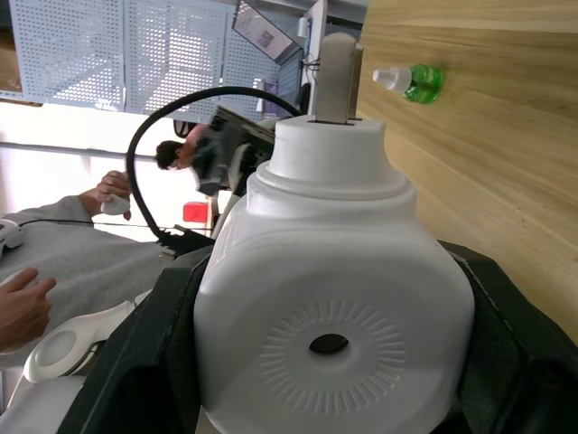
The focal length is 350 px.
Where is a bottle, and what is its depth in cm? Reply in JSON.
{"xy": [420, 81], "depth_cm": 40.8}
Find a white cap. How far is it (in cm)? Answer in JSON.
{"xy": [396, 79], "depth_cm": 40.1}
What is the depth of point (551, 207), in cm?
27.1
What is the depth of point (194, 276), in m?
0.077
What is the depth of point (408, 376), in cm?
7.3
